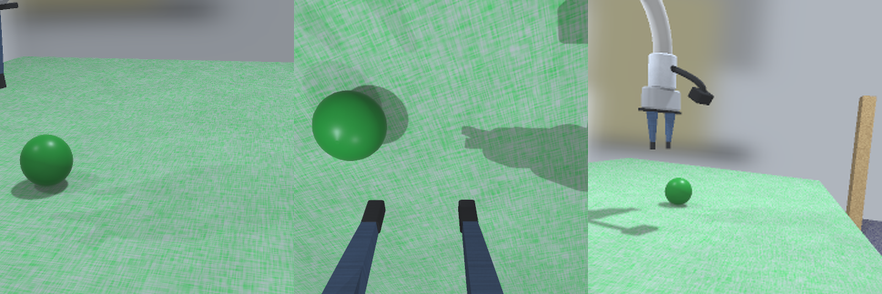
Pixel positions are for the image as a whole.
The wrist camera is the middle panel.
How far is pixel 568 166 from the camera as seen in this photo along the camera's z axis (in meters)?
0.29

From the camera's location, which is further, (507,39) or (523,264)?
(523,264)

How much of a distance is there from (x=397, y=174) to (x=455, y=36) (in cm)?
17.0

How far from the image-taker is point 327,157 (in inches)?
11.53

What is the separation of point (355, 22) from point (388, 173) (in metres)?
0.17

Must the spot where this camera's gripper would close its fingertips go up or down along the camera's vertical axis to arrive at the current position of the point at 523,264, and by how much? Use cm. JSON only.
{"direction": "down", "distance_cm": 14.7}

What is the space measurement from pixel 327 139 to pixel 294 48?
0.336ft

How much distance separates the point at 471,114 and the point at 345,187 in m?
0.19

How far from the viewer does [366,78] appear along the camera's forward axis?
24.5 centimetres

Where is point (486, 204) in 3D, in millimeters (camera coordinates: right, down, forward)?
(60, 75, 319)

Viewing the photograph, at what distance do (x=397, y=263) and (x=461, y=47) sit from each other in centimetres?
33.0

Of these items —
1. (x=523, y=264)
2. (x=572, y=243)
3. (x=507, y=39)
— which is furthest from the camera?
(x=523, y=264)

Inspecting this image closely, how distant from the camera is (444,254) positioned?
37.0 centimetres

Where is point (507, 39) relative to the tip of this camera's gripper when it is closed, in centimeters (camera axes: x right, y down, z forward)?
(7.3, -13.3, 8.0)

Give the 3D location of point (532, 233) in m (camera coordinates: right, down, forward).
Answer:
(0.129, 0.121, 0.342)

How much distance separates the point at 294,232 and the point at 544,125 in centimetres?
36.9

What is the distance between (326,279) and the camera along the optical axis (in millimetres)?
411

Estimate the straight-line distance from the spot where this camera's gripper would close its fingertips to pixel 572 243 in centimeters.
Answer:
30.7

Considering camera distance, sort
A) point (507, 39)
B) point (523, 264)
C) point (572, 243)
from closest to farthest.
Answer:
point (507, 39) → point (572, 243) → point (523, 264)

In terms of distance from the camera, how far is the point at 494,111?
25.7 centimetres

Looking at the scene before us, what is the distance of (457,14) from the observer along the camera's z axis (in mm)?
215

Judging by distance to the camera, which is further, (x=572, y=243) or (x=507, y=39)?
(x=572, y=243)

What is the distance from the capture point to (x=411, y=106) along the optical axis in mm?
258

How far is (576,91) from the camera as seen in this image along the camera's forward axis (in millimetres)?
244

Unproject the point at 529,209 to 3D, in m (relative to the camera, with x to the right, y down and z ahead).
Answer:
(0.117, 0.083, 0.322)
